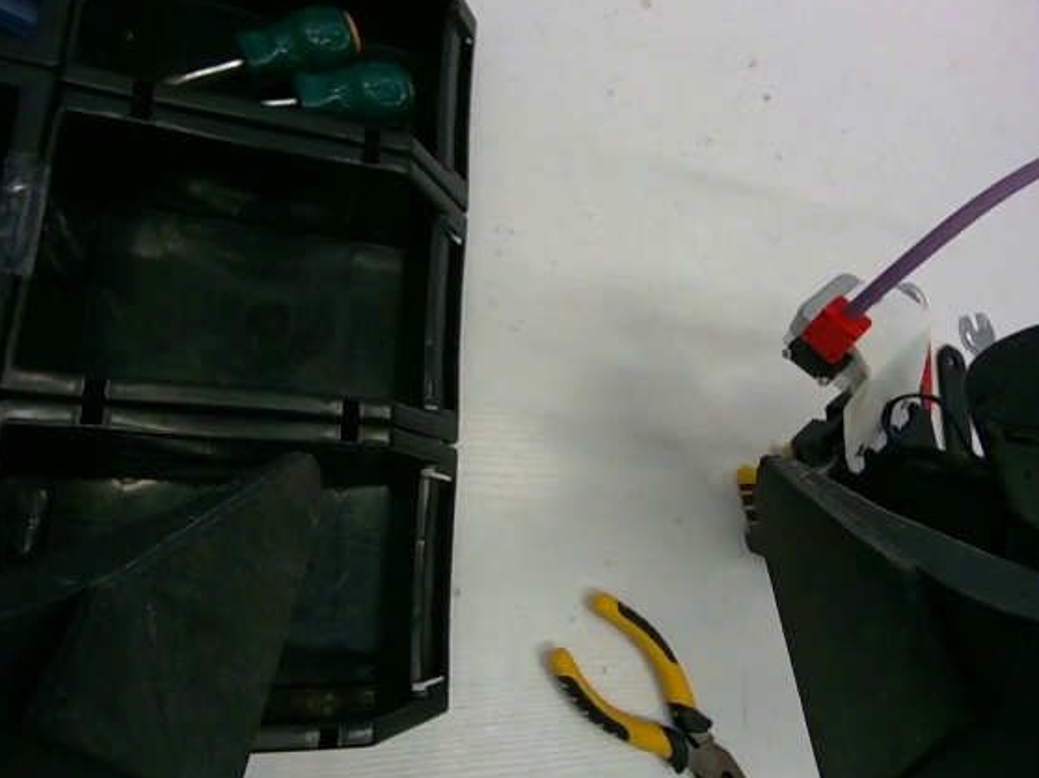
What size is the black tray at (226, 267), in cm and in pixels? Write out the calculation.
Real size: about 16.9 cm
Opposite edges: (41, 240), (457, 321)
Size in pixels = sqrt((457 - 41)^2 + (321 - 240)^2) = 424 px
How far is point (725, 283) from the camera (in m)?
0.466
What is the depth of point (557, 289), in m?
0.419
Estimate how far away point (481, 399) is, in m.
0.388
